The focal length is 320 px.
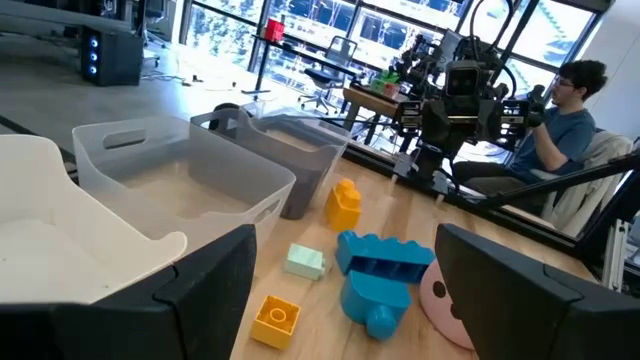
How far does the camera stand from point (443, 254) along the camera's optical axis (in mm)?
103

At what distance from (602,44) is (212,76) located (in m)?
4.75

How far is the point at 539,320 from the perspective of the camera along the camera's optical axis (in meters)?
0.06

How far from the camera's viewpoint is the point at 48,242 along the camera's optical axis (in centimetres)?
28.2

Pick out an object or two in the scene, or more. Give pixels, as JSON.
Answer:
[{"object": "person", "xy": [565, 119]}]

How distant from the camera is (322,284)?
35.2 centimetres

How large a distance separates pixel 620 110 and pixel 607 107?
0.11 metres

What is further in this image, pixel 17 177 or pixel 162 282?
pixel 17 177

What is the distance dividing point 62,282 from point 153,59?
16.520 feet

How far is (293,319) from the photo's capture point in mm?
270

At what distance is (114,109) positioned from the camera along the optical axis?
2792mm

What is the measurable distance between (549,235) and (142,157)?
0.78 meters

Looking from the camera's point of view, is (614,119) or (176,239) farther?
(614,119)

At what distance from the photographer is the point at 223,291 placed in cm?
7.7

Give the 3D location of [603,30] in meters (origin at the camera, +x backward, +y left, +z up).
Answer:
(-3.506, -3.082, 1.671)

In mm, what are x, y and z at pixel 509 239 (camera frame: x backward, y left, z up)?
(-647, -378, -114)

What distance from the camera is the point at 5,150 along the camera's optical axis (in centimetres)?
26.0

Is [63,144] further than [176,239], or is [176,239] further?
[63,144]
